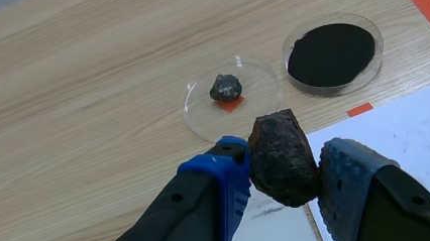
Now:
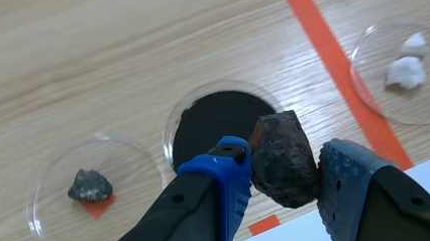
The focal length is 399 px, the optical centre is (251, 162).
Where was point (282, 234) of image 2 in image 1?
[375, 115]
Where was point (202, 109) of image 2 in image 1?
[310, 38]
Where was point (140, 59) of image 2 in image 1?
[262, 11]
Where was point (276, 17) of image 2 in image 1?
out of view
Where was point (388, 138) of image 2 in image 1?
out of view
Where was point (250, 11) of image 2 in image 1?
out of view
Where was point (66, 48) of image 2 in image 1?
[207, 10]
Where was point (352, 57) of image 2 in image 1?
out of view
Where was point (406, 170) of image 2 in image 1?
out of view
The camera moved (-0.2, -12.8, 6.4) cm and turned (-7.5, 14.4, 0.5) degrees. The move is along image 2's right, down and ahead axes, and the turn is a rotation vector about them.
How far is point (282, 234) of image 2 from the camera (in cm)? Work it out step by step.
Match in image 1: (375, 115)
Lens distortion: small
Corrected for the turn = (375, 115) rotated by (7.5, -14.4, -0.5) degrees = (272, 63)
Disparity in y = 63 − 234 = -171 px
Pixels from centre = 63 − 162 = -99 px
Depth = (focal length × move down − pixels from centre × move ahead) / disparity = (399 × (-12.8) − (-99) × 6.4) / (-171) = (-5107.2 − (-633.6)) / (-171) = -4473.6 / (-171) = 26.2 cm
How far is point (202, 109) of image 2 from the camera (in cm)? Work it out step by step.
Match in image 1: (310, 38)
Lens distortion: small
Corrected for the turn = (310, 38) rotated by (7.5, -14.4, -0.5) degrees = (208, -22)
Disparity in y = -22 − 109 = -131 px
Pixels from centre = -22 − 162 = -184 px
Depth = (focal length × move down − pixels from centre × move ahead) / disparity = (399 × (-12.8) − (-184) × 6.4) / (-131) = (-5107.2 − (-1177.6)) / (-131) = -3929.6 / (-131) = 30.0 cm
